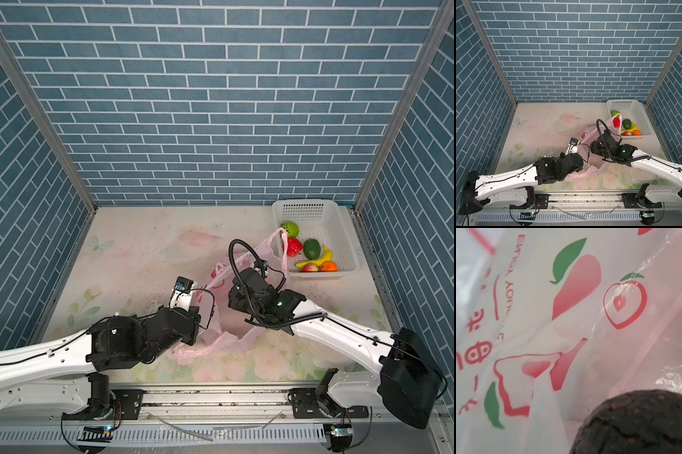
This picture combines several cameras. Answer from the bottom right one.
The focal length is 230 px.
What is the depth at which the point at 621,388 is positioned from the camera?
0.786ft

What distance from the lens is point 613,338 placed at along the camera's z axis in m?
0.25

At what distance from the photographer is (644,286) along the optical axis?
229mm

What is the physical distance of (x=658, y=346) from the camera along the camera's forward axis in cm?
21.3

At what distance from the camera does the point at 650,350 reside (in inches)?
8.63

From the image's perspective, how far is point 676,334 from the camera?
20.1cm

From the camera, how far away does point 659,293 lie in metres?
0.22

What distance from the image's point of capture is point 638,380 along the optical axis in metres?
0.23
